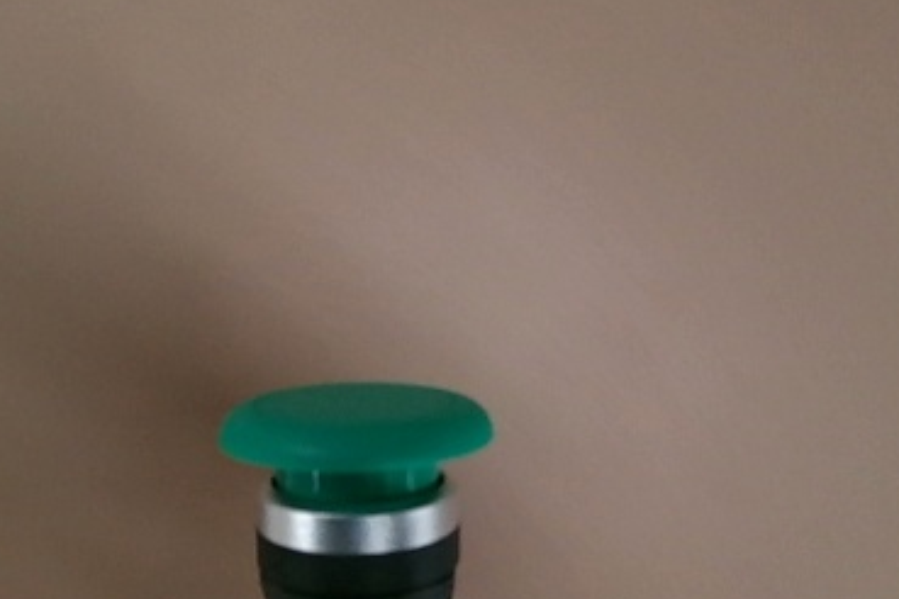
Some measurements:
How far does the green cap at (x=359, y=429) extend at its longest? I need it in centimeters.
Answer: My estimate is 3.9 centimeters.
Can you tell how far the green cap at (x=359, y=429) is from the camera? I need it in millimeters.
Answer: Around 139 millimeters.
